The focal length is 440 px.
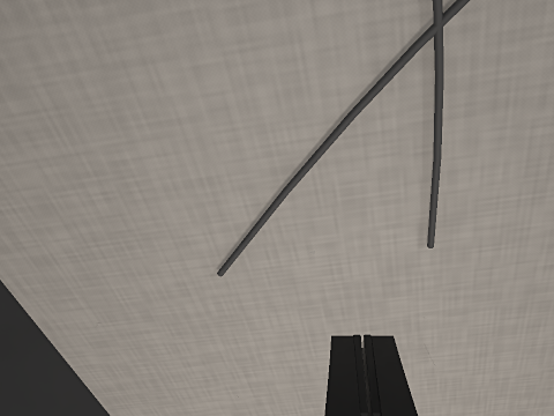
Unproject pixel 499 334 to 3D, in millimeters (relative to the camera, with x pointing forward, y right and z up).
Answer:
(237, 124, -71)

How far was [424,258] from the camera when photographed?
0.207 meters

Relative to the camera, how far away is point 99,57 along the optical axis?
162mm

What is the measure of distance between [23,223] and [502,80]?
0.695 feet

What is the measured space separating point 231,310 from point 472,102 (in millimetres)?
156

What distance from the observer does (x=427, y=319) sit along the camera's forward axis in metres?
0.233

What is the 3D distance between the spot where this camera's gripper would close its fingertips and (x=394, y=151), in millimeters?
92

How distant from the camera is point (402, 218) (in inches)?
7.67

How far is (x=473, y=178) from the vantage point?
18.0 centimetres

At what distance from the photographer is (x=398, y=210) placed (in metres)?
0.192

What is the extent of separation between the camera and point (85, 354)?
10.47 inches

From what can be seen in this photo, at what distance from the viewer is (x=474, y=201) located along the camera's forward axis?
0.187 m

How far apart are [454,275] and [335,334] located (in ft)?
0.242

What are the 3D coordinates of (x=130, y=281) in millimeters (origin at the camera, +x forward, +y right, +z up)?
(228, -73, -37)

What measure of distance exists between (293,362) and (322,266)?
79 millimetres

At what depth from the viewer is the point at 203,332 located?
249 mm

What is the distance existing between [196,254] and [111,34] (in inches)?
4.03

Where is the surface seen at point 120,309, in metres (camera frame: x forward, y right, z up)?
(0.241, -0.082, -0.054)

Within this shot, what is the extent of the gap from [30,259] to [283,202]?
0.128 m
